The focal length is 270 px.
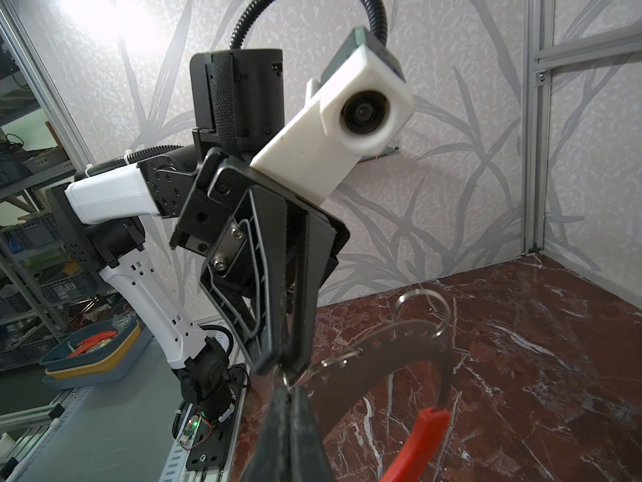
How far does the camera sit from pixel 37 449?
512mm

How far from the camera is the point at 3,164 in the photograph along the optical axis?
1619mm

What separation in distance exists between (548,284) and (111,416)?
3.205 feet

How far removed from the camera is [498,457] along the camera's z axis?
1.232 feet

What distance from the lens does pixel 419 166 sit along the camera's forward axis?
0.692 m

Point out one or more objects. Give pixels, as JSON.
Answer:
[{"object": "red segment", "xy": [421, 438]}]

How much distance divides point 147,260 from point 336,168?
1.320 ft

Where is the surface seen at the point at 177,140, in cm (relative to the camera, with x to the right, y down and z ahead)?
(-35.0, -22.8, 62.0)

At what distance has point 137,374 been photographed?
0.654 metres

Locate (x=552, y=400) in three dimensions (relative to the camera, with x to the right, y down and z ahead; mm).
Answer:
(318, 208, 424)

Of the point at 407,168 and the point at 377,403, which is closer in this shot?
the point at 377,403

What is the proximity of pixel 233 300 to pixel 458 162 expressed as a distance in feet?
2.294

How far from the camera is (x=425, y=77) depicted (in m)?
0.622

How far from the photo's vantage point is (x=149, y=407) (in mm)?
553

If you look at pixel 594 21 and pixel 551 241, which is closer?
pixel 594 21

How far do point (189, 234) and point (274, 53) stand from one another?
0.433 ft

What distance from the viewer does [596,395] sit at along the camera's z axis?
0.420 m
